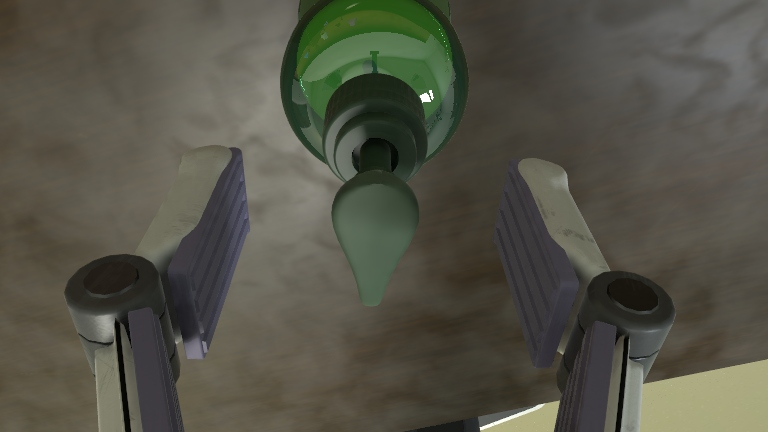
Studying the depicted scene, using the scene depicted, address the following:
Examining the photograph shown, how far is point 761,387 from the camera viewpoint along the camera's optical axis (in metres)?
1.633

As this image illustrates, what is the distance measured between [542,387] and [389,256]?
1.061 feet

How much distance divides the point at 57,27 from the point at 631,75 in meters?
0.270

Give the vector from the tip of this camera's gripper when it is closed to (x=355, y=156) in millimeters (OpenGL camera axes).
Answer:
(-6, 18, -29)

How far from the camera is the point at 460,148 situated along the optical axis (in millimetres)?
305

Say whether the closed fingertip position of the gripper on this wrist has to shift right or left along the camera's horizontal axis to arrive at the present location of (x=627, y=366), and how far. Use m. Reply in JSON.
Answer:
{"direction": "right", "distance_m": 0.040}

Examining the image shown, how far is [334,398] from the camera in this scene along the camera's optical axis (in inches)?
16.85

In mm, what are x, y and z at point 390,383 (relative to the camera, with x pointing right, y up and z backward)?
(5, -121, -419)

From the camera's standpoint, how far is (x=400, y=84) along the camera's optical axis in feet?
0.554

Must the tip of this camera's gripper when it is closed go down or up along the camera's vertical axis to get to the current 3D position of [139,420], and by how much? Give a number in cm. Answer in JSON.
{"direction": "down", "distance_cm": 2.6}

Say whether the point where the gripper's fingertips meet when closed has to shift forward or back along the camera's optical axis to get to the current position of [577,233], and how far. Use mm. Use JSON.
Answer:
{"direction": "back", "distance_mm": 21}

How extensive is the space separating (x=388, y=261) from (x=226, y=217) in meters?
0.042

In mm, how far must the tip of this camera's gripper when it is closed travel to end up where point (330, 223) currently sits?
198

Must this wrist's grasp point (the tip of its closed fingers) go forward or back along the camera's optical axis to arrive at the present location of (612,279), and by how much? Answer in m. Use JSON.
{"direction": "back", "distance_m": 0.032}

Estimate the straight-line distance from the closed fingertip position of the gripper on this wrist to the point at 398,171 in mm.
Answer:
31

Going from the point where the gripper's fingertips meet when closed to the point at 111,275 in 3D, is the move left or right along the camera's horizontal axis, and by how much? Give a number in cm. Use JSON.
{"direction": "left", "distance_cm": 4.4}

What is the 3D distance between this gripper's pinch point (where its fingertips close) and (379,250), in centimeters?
1.0

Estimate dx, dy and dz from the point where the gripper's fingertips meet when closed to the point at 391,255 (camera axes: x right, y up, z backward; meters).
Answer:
(0.004, -0.009, -0.008)

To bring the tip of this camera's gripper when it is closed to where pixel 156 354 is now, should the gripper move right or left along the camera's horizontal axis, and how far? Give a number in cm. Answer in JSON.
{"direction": "left", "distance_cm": 3.2}

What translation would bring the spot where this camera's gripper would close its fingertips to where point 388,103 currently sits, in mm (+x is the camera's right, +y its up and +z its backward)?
(4, 31, -21)
